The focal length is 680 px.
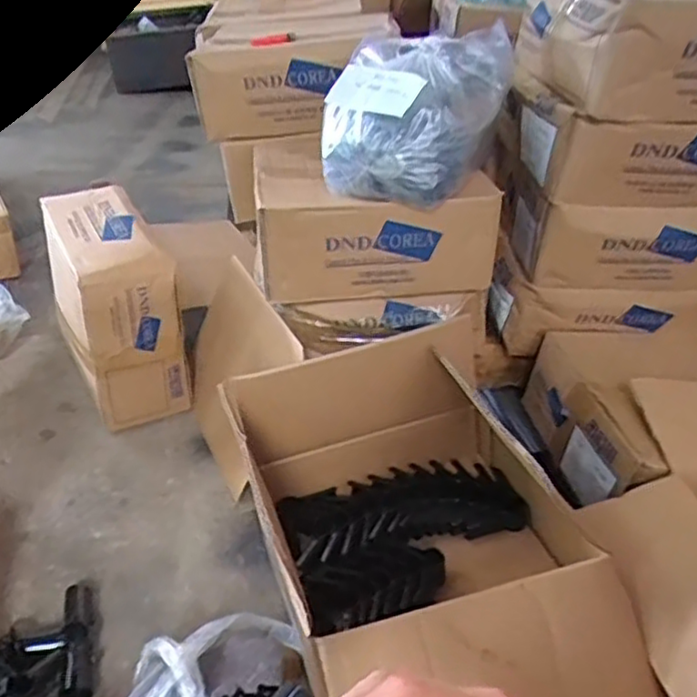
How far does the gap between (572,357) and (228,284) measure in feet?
1.84

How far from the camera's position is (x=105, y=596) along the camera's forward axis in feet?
2.80

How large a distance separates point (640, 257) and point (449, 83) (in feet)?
1.22

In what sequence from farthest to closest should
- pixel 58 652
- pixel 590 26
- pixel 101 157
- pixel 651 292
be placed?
pixel 101 157 → pixel 651 292 → pixel 590 26 → pixel 58 652

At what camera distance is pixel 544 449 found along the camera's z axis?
1030mm

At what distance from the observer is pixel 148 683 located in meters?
0.65

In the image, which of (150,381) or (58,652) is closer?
(58,652)

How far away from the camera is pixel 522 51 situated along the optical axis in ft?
3.56

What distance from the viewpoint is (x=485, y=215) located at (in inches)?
35.94

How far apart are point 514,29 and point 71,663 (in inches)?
43.27

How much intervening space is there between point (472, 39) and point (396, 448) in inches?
22.60

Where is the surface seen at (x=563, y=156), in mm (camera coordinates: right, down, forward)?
(297, -265, 934)

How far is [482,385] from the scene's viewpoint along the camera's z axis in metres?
1.18

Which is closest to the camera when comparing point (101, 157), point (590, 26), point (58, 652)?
point (58, 652)

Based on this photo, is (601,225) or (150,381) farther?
(150,381)

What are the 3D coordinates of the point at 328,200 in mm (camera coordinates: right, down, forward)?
(-26, -194, 888)

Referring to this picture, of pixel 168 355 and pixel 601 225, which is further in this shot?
pixel 168 355

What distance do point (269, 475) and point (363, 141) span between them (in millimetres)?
442

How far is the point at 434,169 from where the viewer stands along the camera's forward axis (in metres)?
0.85

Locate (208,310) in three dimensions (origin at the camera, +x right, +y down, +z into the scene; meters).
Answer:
(-0.246, -0.066, 1.192)

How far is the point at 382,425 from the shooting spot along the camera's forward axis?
90.5cm

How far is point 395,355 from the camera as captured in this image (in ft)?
2.81

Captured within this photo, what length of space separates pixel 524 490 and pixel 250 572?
369 millimetres
